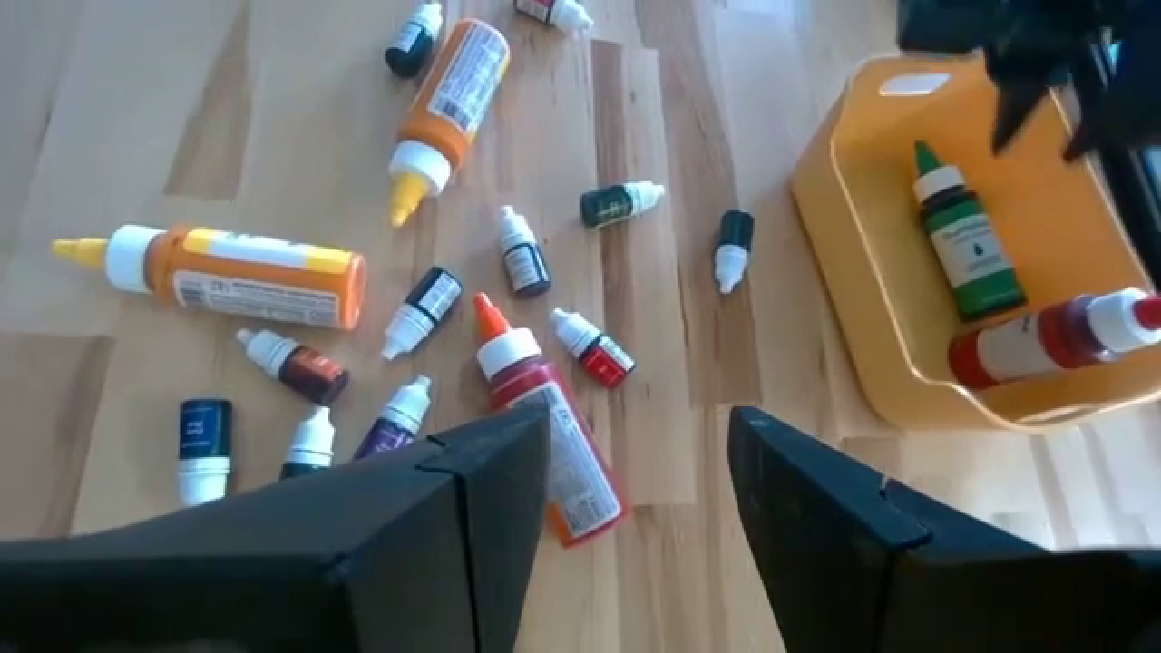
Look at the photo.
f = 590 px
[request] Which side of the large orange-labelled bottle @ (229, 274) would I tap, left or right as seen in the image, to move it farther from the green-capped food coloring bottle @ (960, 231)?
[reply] right
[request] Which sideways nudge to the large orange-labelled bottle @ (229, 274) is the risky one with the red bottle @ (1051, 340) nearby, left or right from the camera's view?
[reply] right
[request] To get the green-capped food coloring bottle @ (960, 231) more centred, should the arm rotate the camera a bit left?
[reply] no
